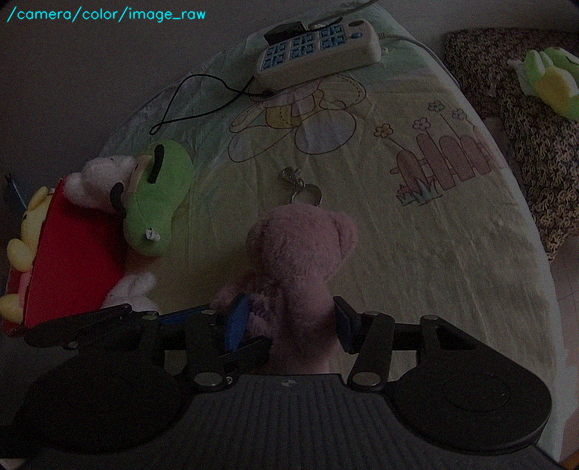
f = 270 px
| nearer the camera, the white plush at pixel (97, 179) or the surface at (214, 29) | The white plush at pixel (97, 179). |
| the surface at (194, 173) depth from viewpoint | 324 millimeters. |
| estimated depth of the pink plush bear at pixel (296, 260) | 153 millimeters. |
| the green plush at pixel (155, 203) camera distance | 253 millimeters. |
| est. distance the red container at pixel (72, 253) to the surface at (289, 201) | 263 millimeters. |
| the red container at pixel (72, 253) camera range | 244 millimeters. |
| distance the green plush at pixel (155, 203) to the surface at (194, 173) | 85 millimeters. |
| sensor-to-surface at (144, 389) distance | 47 millimeters. |
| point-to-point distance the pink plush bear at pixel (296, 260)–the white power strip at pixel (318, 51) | 270 millimeters. |
